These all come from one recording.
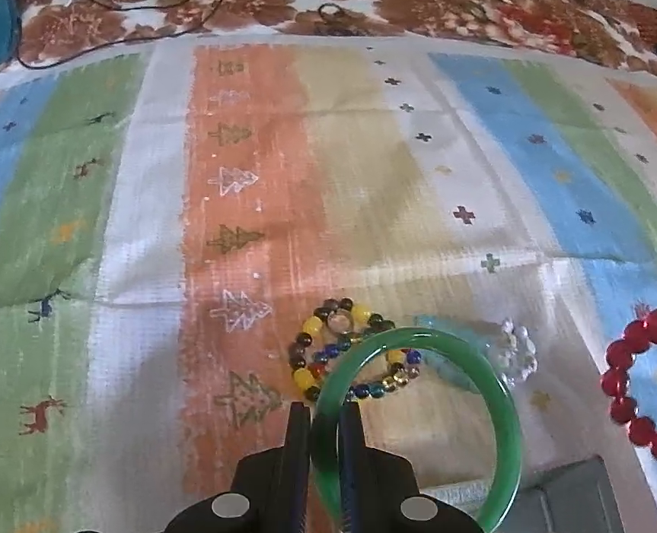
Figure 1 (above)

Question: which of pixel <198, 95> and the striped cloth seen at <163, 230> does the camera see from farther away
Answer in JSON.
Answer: {"result": "pixel <198, 95>"}

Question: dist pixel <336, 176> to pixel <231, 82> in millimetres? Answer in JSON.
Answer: {"result_mm": 197}

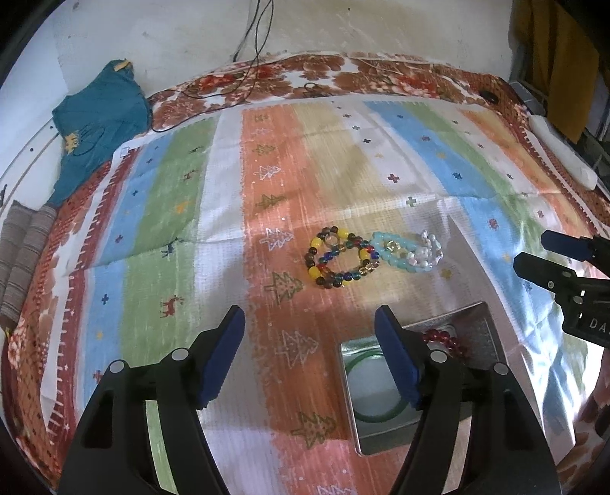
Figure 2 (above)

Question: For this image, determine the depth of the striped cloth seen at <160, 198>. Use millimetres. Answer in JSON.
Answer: {"result_mm": 338}

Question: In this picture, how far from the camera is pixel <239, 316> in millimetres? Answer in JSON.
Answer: {"result_mm": 111}

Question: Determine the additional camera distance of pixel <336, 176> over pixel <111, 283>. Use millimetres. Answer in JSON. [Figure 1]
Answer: {"result_mm": 95}

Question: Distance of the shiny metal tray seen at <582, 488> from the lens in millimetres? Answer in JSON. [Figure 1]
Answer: {"result_mm": 200}

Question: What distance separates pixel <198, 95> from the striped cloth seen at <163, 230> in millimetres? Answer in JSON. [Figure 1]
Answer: {"result_mm": 201}

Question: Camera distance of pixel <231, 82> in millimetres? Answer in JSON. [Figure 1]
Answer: {"result_mm": 498}

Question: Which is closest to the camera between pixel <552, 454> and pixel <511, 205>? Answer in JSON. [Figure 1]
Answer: {"result": "pixel <552, 454>"}

